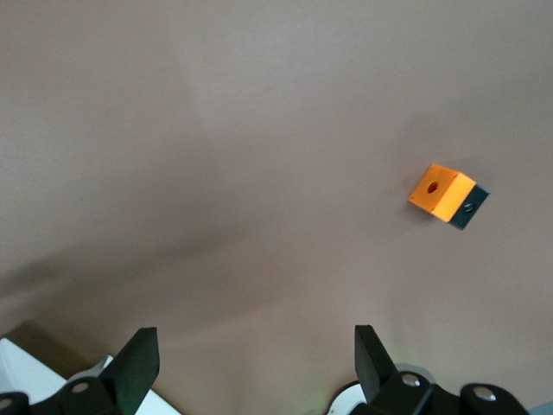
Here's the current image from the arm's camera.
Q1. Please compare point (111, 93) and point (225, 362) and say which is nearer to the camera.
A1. point (111, 93)

